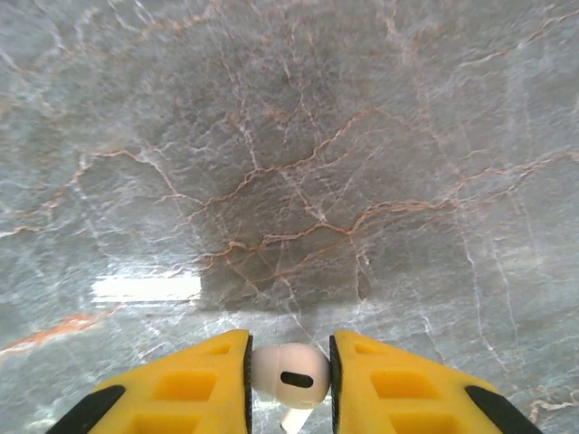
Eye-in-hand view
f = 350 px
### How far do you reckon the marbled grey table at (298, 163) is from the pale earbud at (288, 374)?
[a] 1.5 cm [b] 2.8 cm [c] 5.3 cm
[c]

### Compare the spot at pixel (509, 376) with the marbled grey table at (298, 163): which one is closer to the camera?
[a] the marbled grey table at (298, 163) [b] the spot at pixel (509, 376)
[a]

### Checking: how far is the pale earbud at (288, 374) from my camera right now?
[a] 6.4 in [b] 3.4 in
[b]

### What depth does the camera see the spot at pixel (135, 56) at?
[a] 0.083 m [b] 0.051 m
[a]

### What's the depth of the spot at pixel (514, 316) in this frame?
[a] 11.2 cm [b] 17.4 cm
[a]

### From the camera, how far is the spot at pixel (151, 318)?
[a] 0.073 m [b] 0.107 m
[b]

